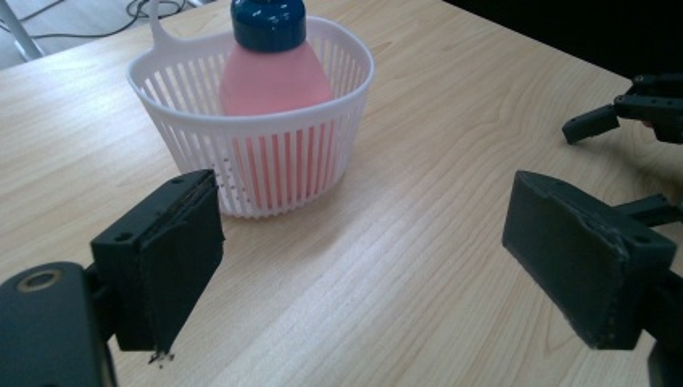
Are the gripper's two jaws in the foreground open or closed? Open, spread wide apart
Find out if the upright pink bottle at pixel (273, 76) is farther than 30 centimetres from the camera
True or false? False
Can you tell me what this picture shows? A white slatted basket holding a pink bottle with a dark blue cap sits on a pale wooden table, with black gripper jaws in the foreground and more black mechanical parts at the right.
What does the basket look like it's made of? White plastic
